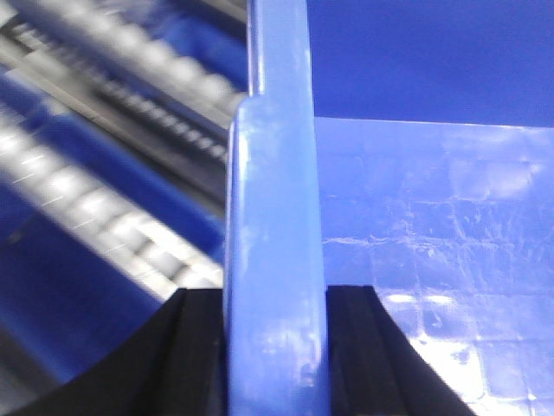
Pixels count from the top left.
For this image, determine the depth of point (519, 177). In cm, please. 31.0 cm
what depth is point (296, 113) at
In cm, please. 11.0 cm
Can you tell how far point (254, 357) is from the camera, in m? 0.084 m
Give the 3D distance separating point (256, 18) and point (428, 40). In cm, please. 16.0 cm
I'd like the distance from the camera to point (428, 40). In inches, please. 9.6 in
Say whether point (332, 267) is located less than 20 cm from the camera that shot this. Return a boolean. false
